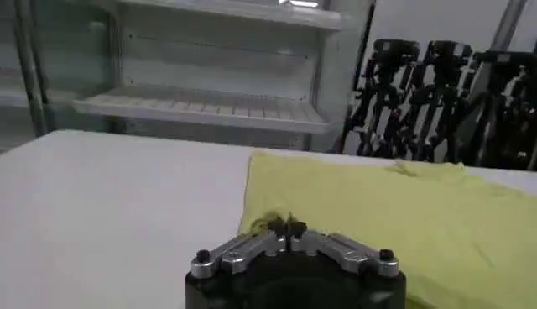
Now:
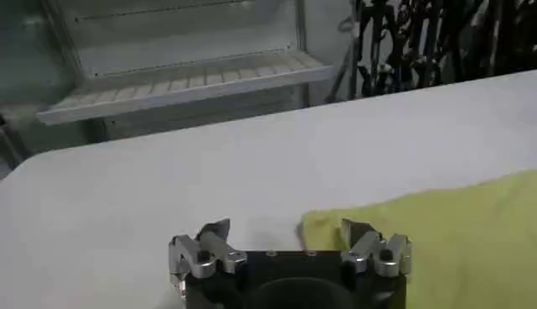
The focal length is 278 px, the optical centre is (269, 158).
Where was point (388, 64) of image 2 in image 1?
[383, 135]
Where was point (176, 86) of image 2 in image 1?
[193, 107]
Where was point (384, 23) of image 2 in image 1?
[386, 99]
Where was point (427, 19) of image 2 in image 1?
[427, 105]
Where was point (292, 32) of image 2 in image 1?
[307, 88]
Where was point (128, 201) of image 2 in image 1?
[114, 178]
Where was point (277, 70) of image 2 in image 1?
[282, 115]
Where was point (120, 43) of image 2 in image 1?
[159, 61]
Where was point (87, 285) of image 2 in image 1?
[64, 219]
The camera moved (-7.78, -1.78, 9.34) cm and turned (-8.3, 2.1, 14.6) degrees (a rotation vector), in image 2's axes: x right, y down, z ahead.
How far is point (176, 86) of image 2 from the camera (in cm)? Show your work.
Same point in image 1: (193, 107)
Lens distortion: small
With the camera's turn undone = (193, 107) rotated by (8.3, -2.1, -14.6) degrees = (163, 87)
Shift in x = 163 - 176 = -13 px
Pixels from centre = 163 - 269 = -106 px
Depth = (focal length * move right - pixels from centre * move ahead) / shift = (278 * (-7.78) - (-106) * 9.34) / (-13) = (-2162.84 - (-990.04)) / (-13) = -1172.8 / (-13) = 90.2 cm
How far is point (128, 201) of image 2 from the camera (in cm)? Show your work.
Same point in image 1: (114, 178)
Lens distortion: small
With the camera's turn undone = (114, 178) rotated by (8.3, -2.1, -14.6) degrees = (107, 178)
Shift in y = 178 - 201 = -23 px
Pixels from centre = 178 - 158 = 20 px
Depth = (focal length * move down - pixels from centre * move ahead) / shift = (278 * (-1.78) - 20 * 9.34) / (-23) = (-494.84 - 186.8) / (-23) = -681.64 / (-23) = 29.6 cm
